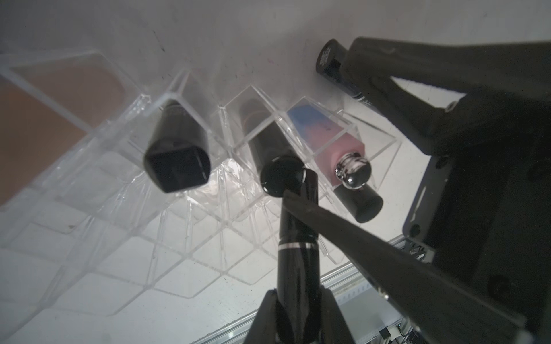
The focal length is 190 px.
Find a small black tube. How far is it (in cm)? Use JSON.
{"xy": [299, 314], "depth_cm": 7.7}
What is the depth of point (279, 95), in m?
0.143
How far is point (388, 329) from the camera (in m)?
0.742
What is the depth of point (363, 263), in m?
0.068
